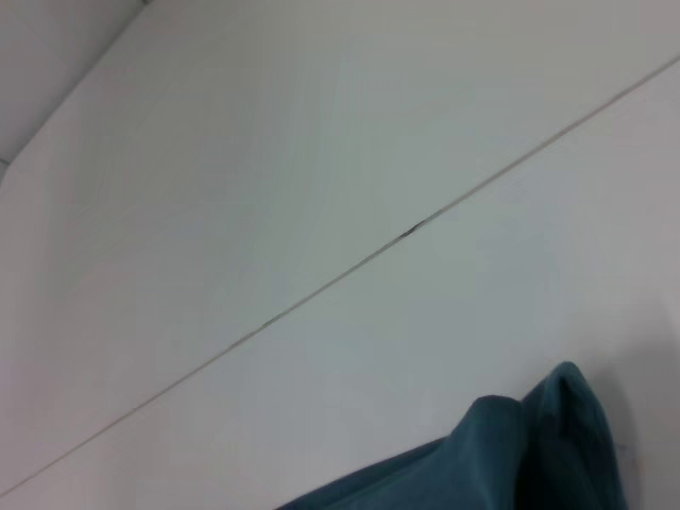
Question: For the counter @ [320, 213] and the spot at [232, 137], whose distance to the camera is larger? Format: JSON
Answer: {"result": "spot at [232, 137]"}

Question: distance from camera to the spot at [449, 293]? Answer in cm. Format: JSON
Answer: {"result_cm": 30.5}

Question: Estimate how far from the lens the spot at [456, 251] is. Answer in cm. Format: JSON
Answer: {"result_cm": 31.3}

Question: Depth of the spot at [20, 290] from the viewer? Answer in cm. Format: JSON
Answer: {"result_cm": 75.5}

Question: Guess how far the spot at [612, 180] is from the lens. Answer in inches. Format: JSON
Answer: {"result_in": 10.6}

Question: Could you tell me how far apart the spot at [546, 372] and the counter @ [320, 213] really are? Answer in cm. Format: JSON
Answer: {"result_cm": 19.2}

